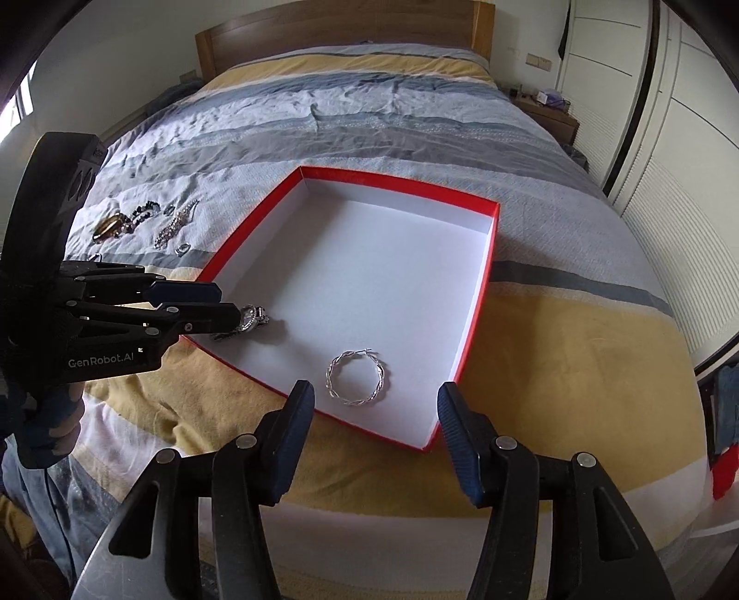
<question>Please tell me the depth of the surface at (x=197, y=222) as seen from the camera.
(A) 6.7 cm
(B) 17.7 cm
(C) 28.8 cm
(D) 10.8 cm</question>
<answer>(C)</answer>
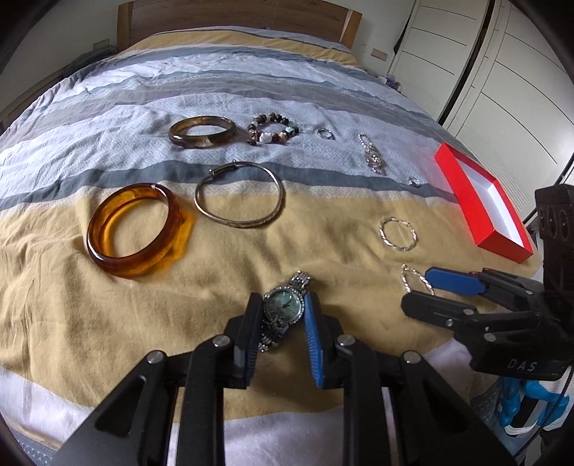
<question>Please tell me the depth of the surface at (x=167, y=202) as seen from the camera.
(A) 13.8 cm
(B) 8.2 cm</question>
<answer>(A)</answer>
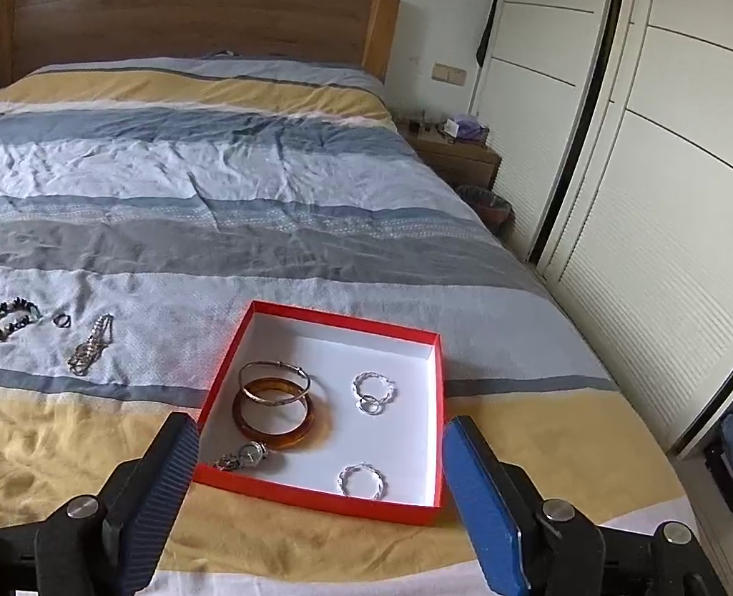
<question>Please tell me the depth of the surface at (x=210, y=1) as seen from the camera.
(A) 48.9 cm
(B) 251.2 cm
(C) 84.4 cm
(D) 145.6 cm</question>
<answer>(D)</answer>
